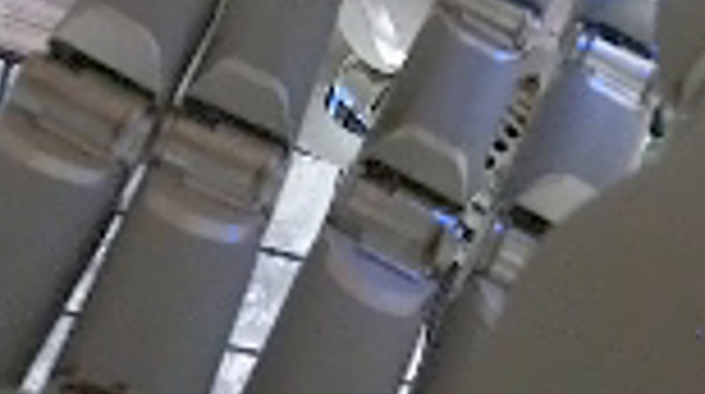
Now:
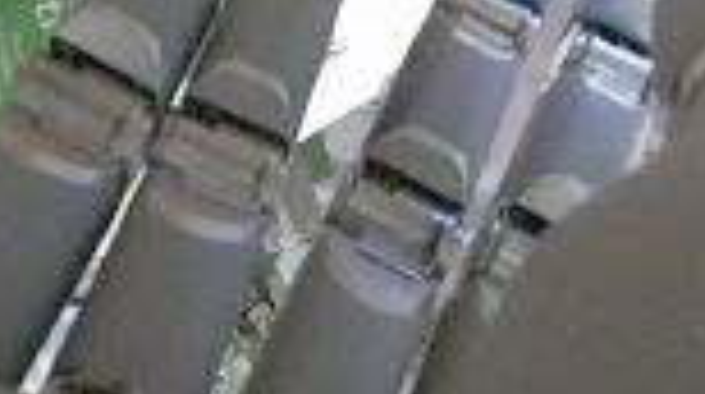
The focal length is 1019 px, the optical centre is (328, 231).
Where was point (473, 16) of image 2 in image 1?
moved
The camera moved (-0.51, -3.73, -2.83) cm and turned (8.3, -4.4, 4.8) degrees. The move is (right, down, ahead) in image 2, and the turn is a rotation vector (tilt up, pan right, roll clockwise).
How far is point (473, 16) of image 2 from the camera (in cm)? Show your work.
Same point in image 1: it moved, so can't triangulate
Estimated depth ~ 13.1 cm
